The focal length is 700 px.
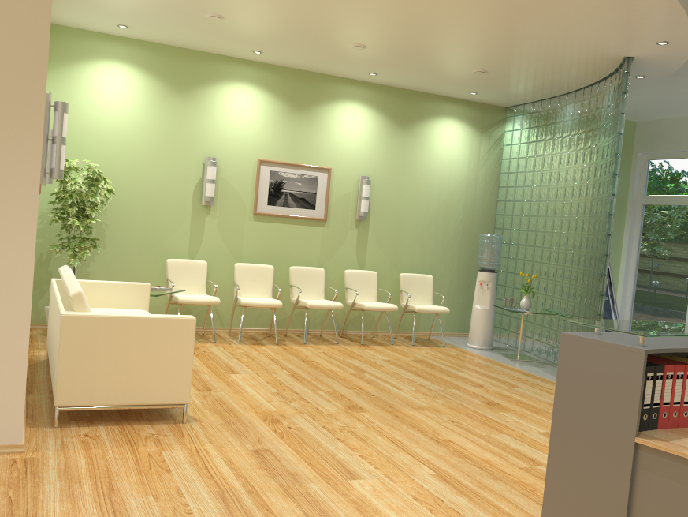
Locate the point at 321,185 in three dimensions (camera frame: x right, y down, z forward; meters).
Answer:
(-0.30, -0.94, 9.04)

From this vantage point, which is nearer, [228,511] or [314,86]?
[228,511]

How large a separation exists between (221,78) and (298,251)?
2331 mm

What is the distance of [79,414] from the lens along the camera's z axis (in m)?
4.80

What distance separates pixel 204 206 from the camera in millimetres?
8443

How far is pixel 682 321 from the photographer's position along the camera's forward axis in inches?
407

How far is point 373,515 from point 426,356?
476cm

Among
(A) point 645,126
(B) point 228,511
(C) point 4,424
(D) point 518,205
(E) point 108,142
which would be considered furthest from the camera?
(A) point 645,126

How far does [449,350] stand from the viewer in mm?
8887

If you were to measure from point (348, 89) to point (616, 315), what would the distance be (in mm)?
4772

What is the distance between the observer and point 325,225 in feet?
29.9

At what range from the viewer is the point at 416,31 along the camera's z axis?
6.65 metres

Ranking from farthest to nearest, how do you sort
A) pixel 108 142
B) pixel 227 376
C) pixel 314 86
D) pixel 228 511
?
pixel 314 86
pixel 108 142
pixel 227 376
pixel 228 511

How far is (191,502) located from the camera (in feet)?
11.6

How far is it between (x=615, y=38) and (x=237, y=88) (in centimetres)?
432

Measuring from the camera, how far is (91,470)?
3.83 m

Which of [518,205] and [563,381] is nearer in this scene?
[563,381]

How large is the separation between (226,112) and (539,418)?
200 inches

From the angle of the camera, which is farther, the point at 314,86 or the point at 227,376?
the point at 314,86

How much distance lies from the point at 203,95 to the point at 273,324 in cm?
296

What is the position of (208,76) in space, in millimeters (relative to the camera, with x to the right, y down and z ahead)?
(-1619, -2165, 8330)

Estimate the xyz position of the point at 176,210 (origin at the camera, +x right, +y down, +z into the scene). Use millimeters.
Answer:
(-1992, -573, 8307)

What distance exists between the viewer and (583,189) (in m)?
8.20
